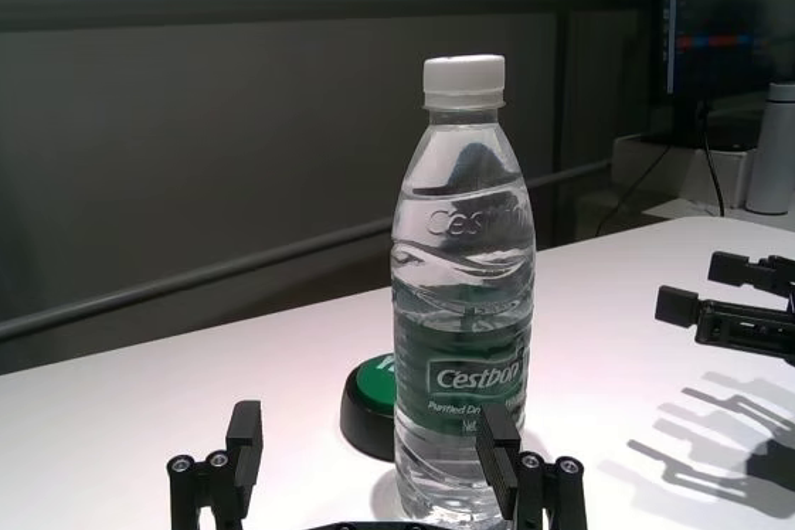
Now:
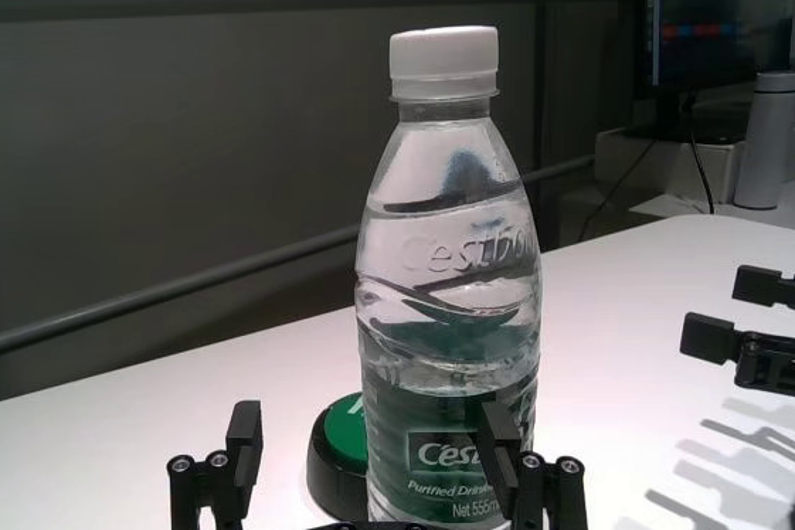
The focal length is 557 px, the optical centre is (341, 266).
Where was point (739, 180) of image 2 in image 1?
[750, 186]
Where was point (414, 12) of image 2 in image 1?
[440, 19]
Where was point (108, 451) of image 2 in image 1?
[169, 399]
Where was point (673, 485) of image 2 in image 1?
[652, 436]
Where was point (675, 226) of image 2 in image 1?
[680, 226]
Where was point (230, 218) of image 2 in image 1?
[261, 211]
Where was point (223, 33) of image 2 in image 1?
[260, 37]
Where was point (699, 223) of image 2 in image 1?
[703, 223]
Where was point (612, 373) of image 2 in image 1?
[608, 349]
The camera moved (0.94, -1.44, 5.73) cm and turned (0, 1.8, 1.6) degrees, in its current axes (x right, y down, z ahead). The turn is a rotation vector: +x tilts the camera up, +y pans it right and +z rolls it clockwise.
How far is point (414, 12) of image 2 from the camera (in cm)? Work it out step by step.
In image 1: (440, 19)
Lens distortion: small
Without the rotation = (440, 19) rotated by (0, -1.8, -1.6) degrees = (415, 18)
Parallax in y = 18 - 12 = 6 px, too small to triangulate
Depth ≈ 103.3 cm
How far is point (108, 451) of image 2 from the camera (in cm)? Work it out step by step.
In image 1: (169, 399)
Lens distortion: small
Without the rotation = (169, 399) rotated by (0, -1.8, -1.6) degrees = (153, 405)
Parallax in y = 405 - 451 = -46 px
Pixels from centre = 405 - 266 = 139 px
Depth = (focal length · move down - pixels from centre · move ahead) / parallax = (557 · (-1.44) - 139 · 5.73) / (-46) = (-802.08 - 796.47) / (-46) = -1598.55 / (-46) = 34.8 cm
